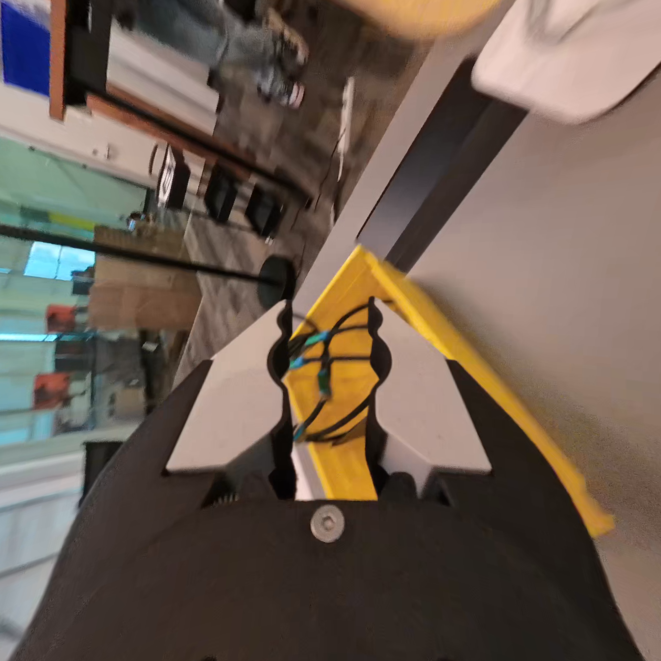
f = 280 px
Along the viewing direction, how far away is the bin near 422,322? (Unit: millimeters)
246 millimeters

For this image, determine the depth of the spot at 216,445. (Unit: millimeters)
66 millimeters

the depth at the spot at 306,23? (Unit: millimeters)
1863 millimeters

